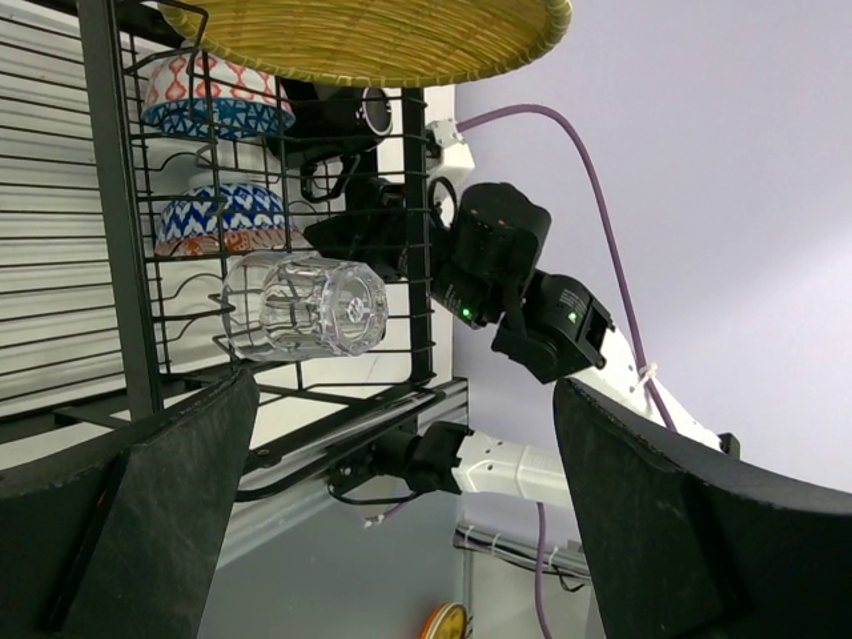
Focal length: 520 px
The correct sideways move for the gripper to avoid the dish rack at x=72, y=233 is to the right.
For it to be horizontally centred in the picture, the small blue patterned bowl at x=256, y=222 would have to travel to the right.
